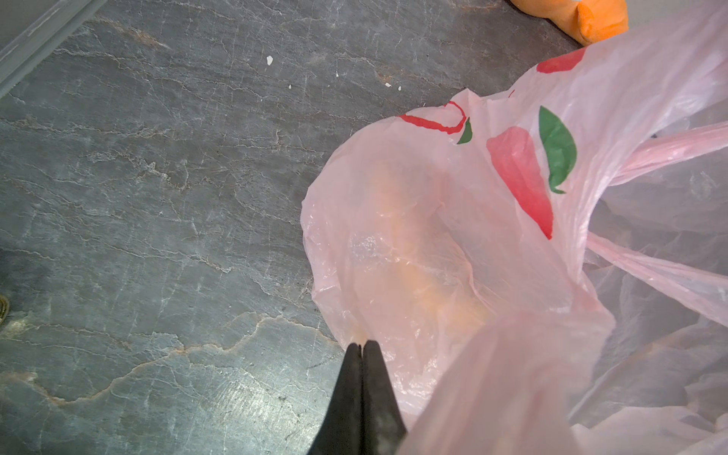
The picture puts the surface at 264,290 at a depth of 9.0 inches.
In the real scene, the surface at 582,70 and the surface at 63,188 are separated by 14.3 inches, point to point.
The z-distance from the camera to the surface at 63,188 is 8.4 inches.
